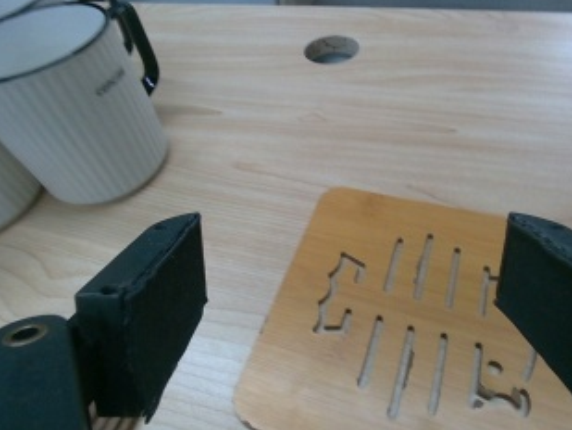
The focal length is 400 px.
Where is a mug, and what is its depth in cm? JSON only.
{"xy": [39, 71], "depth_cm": 19.0}
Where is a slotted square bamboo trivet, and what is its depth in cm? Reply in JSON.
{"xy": [391, 351], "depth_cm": 18.2}
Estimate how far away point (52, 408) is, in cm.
4.7
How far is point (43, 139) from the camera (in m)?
0.21
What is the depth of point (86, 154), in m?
0.23
